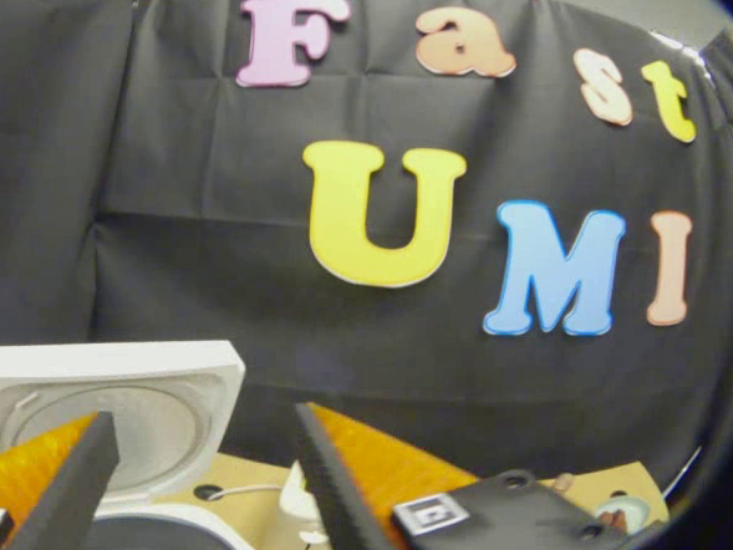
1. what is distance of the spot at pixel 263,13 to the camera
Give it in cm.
81.2 cm
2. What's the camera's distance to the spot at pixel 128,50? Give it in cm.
78.4 cm
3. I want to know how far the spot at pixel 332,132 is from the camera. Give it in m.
0.843 m
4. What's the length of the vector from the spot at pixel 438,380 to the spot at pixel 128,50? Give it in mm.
1256 mm
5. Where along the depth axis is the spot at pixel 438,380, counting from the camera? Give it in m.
0.876 m
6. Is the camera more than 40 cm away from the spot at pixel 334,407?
yes
